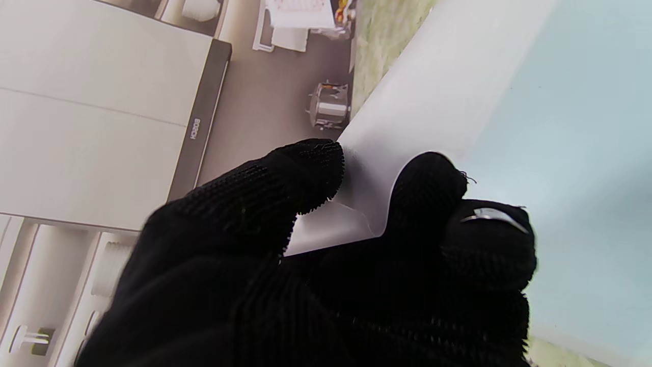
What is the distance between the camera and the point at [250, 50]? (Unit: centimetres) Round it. 69
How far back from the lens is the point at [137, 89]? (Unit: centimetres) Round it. 59
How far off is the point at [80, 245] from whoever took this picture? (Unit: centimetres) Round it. 53
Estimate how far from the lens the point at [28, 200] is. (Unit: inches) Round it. 20
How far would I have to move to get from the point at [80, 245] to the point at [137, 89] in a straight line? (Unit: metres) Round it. 0.33
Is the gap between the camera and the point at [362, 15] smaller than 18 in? No
